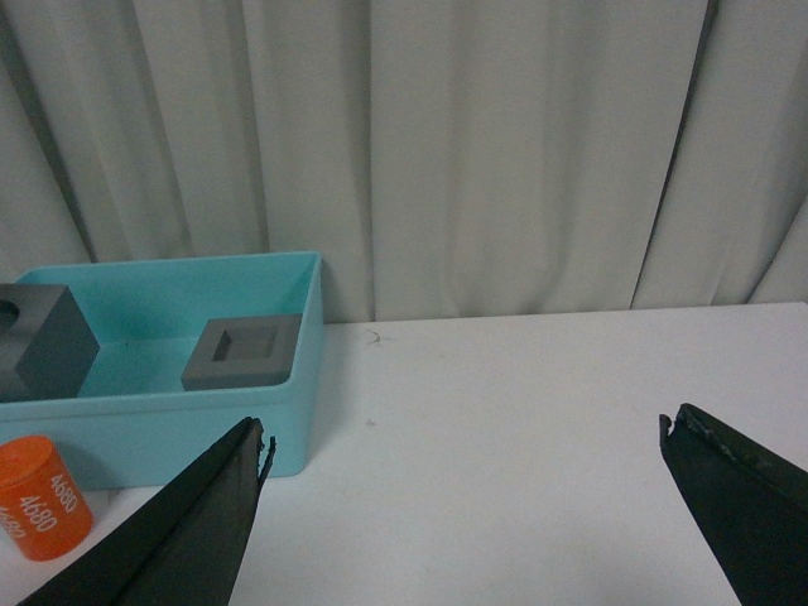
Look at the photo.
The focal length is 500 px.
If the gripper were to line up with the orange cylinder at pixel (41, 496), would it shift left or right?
Left.
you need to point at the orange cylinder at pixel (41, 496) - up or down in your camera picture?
Down.
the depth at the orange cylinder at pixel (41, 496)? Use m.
Approximately 0.332 metres.
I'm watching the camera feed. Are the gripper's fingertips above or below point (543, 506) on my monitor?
Above.
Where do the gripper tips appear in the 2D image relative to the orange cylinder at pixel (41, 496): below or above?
Above.
